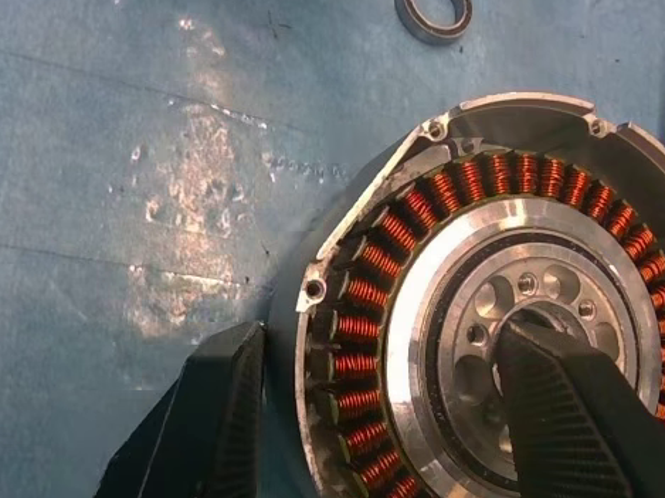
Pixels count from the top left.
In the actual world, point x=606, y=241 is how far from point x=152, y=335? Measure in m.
approximately 0.094 m

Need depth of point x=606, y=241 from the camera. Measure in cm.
approximately 11.7 cm

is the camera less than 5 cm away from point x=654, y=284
no

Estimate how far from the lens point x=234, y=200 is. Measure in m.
approximately 0.121 m

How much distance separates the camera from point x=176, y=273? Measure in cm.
approximately 11.3 cm

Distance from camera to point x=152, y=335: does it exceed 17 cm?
no

